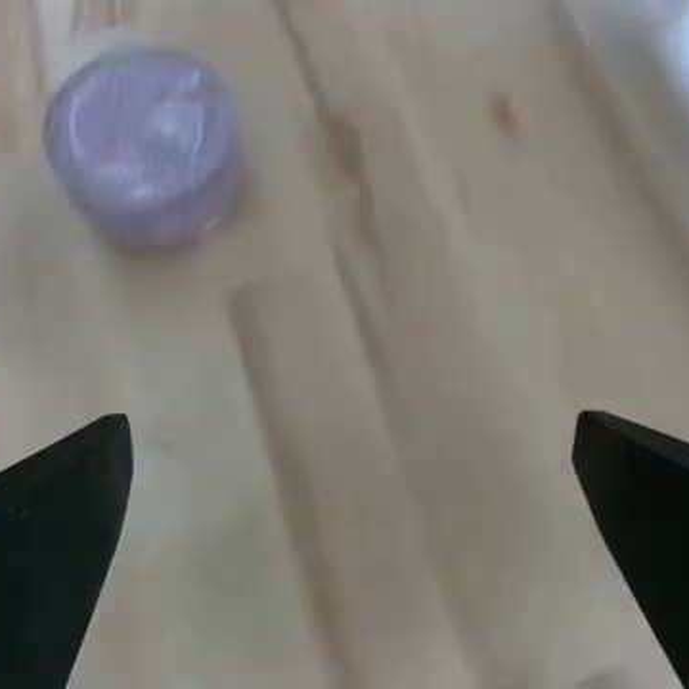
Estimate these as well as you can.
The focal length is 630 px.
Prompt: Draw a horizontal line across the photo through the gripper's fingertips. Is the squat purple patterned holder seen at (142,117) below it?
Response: no

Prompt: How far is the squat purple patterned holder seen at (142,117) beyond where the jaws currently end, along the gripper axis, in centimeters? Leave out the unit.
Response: 11.9

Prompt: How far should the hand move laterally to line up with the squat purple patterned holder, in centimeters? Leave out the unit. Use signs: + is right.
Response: -6.5

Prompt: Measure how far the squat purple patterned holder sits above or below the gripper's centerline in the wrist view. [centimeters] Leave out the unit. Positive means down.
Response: -5.4

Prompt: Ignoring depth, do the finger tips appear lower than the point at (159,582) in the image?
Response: no

